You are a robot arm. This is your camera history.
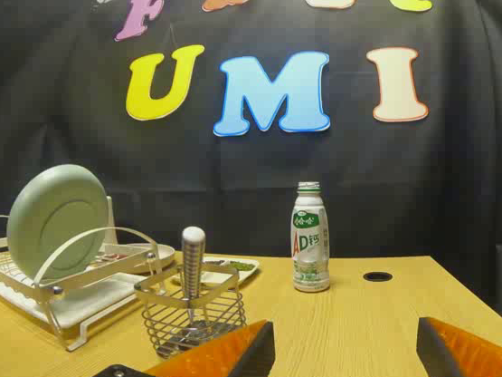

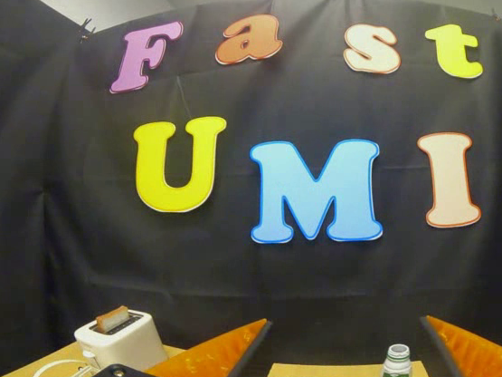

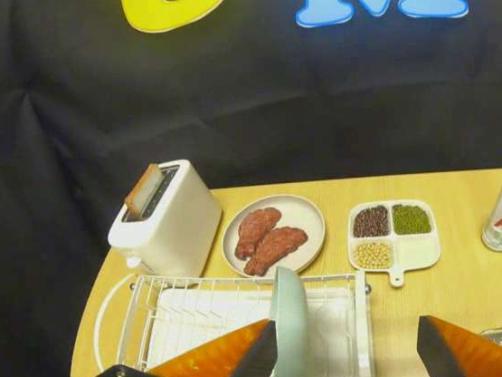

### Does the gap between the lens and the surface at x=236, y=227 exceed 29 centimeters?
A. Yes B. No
A

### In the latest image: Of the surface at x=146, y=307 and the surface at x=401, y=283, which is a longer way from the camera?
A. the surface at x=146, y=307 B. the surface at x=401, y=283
A

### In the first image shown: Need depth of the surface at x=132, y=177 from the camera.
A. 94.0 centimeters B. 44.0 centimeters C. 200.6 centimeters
A

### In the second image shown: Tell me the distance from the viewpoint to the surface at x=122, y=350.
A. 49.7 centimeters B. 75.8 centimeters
A

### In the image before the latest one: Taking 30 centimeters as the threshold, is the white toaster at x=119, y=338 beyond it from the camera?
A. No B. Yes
B

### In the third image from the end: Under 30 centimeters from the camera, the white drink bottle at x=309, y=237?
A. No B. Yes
A

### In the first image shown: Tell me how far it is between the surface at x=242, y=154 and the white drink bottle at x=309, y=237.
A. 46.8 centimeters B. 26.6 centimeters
A

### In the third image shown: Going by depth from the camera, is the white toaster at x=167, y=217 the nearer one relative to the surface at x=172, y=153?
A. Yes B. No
A

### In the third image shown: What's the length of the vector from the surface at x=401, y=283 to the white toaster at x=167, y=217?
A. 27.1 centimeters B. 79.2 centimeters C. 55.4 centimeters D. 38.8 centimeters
D

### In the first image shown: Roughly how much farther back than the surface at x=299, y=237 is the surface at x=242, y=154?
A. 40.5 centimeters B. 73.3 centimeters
A

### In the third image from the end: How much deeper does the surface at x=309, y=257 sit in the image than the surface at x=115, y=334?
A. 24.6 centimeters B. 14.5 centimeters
B

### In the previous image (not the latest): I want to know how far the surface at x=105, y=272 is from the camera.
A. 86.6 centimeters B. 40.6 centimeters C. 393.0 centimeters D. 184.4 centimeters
A

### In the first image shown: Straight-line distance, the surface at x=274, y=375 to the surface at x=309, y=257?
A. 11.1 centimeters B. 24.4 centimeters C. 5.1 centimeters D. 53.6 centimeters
B

